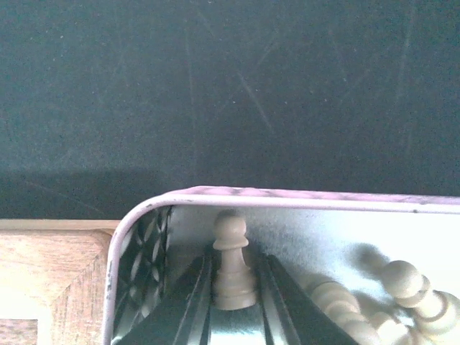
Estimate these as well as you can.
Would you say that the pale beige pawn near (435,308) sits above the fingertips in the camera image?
no
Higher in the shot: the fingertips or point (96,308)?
the fingertips
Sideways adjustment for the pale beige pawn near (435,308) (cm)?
right 6.0
